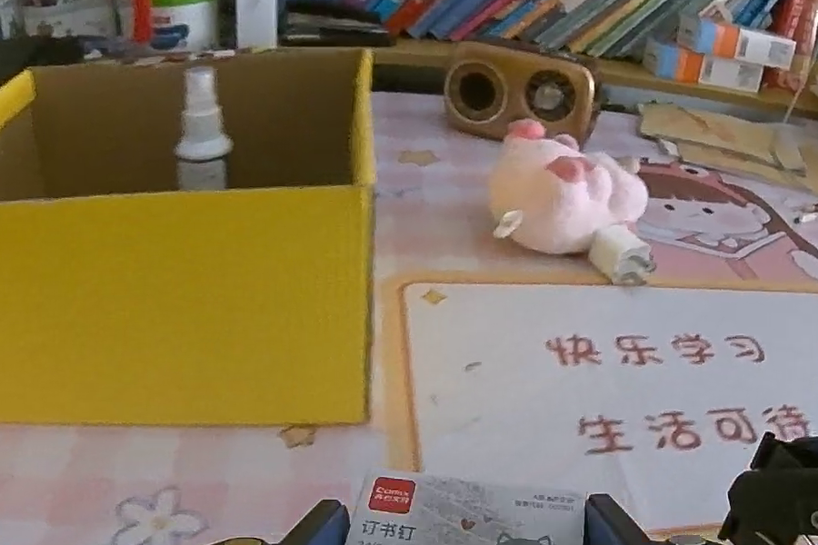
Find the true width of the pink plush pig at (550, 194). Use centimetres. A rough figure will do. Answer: Approximately 7 centimetres.
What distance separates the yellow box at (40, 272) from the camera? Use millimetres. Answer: I'd estimate 228 millimetres.
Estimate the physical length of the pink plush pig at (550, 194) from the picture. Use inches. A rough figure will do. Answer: I'd put the pink plush pig at (550, 194) at 4 inches.
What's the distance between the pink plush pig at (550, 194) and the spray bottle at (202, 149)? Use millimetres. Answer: Around 204 millimetres.
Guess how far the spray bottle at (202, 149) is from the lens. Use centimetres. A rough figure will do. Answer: Roughly 35 centimetres.
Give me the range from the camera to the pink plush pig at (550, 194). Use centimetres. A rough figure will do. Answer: Roughly 39 centimetres.
